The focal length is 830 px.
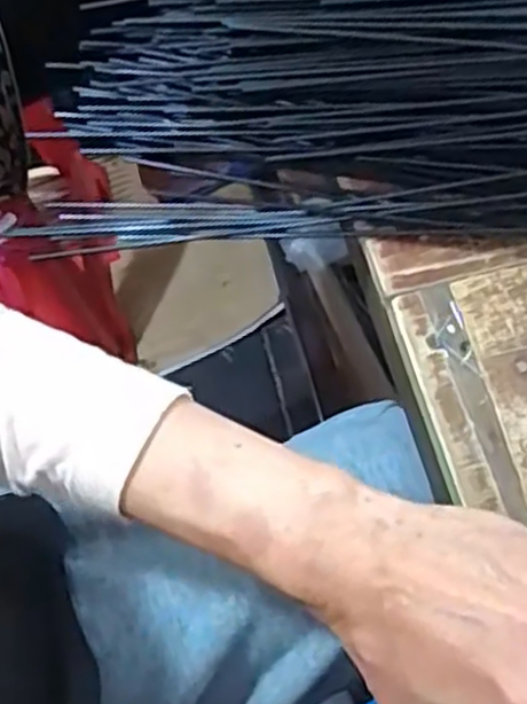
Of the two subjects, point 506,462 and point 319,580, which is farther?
point 506,462

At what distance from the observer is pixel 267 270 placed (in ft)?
3.947

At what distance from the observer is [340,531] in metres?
0.320

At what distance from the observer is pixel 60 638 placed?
0.427 m

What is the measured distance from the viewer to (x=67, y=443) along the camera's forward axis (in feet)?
1.113

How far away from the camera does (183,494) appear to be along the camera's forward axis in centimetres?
32.9

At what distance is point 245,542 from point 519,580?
103 millimetres

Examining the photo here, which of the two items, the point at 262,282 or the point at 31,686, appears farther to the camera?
the point at 262,282

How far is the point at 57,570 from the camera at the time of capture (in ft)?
1.454

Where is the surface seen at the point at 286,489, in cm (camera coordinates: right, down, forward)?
(1.0, 5.3, 32.8)

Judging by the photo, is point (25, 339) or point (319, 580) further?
point (25, 339)

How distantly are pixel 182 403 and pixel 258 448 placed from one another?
0.037m

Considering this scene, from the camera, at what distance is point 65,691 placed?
1.371 feet

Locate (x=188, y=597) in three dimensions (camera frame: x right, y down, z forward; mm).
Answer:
(-35, 118, 418)

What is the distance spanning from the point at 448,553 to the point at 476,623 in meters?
0.027

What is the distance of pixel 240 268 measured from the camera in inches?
47.67

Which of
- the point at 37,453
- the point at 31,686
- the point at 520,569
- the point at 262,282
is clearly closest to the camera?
the point at 520,569

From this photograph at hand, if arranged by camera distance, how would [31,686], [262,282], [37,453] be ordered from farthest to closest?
[262,282], [31,686], [37,453]

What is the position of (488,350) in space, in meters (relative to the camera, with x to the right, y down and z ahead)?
(0.103, -0.001, 0.372)

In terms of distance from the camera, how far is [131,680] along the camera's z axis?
0.420 meters

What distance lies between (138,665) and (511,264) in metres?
0.264

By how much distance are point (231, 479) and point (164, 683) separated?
0.144 m

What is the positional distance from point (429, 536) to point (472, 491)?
1.48 inches
